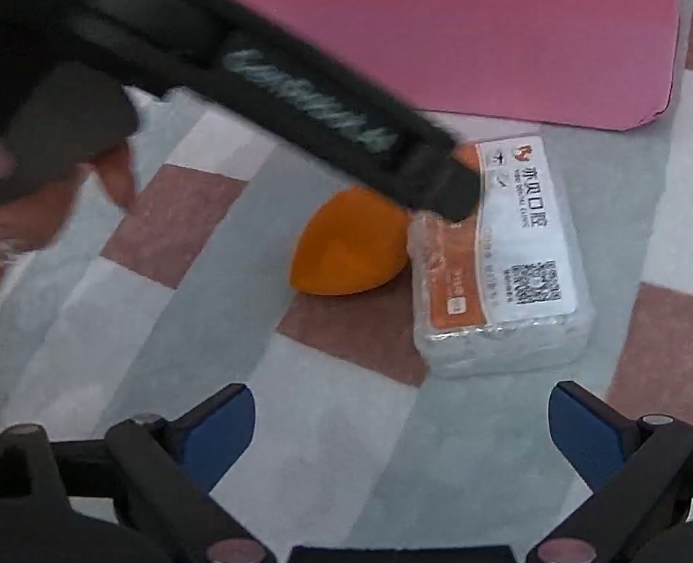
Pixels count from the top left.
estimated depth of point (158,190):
0.314 metres
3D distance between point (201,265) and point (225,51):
0.188 metres
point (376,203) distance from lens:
0.212 metres
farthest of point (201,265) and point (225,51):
point (201,265)
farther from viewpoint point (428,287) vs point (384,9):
point (384,9)
